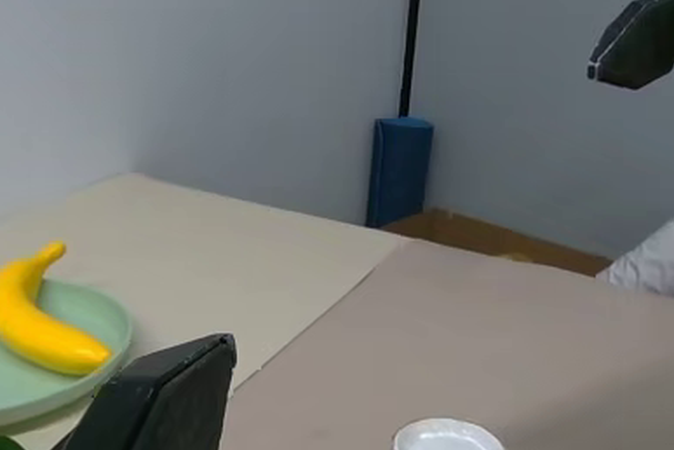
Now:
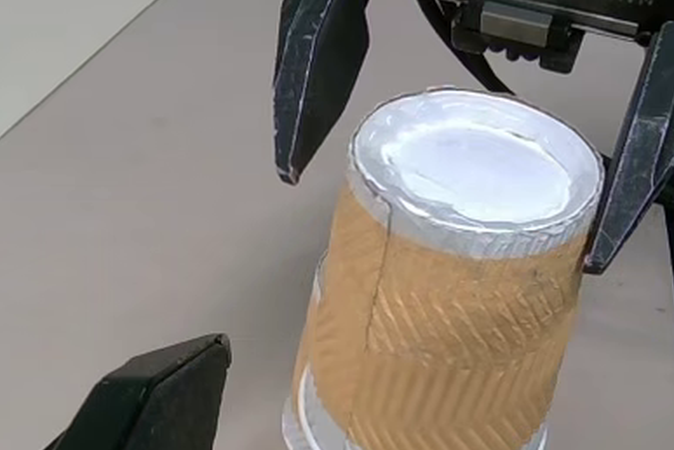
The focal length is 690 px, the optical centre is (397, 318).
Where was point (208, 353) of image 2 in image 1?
on the gripper
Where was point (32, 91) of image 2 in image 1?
hidden
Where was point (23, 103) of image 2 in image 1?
hidden
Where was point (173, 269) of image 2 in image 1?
out of view
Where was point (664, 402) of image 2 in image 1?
out of view
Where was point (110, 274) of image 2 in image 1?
out of view
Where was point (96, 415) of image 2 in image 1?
on the gripper
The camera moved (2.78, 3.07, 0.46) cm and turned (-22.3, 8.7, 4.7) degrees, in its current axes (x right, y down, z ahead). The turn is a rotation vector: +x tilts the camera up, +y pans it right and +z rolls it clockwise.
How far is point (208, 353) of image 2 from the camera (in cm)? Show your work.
Same point in image 1: it moves with the camera, so can't triangulate
Estimated depth ~ 9.3 cm
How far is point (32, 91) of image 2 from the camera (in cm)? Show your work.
Same point in image 1: hidden, so can't triangulate
Estimated depth ~ 42.4 cm
